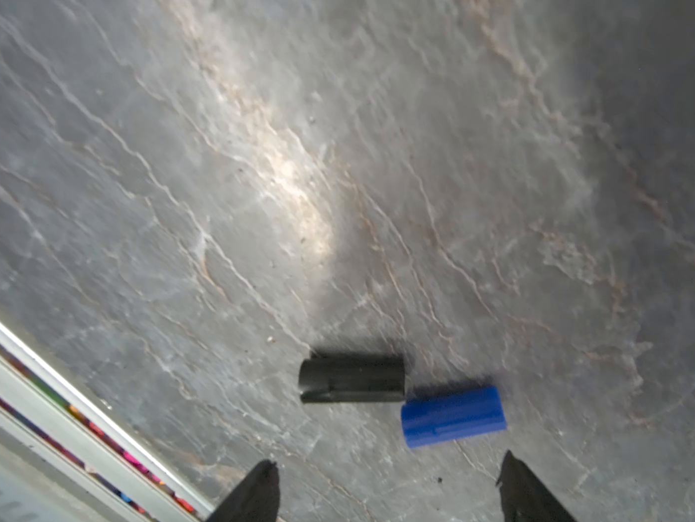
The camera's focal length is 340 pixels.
[request] Looking down the gripper's axis, how far ahead of the tips is the black cap near (352, 378)?
[reply] 25 millimeters
[request] Which way must you shift to be aligned with the black cap near (352, 378): left or right?
[reply] left
